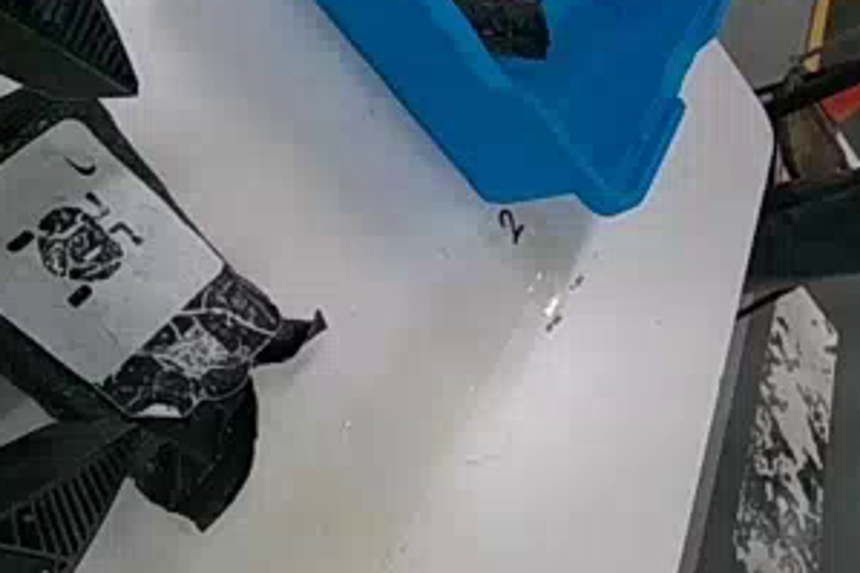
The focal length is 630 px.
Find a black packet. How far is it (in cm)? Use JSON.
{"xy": [21, 208], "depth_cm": 17.5}
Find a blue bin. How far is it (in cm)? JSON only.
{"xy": [602, 125], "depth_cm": 34.1}
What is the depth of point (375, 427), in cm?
25.7
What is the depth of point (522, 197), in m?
0.31
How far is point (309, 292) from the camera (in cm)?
25.9
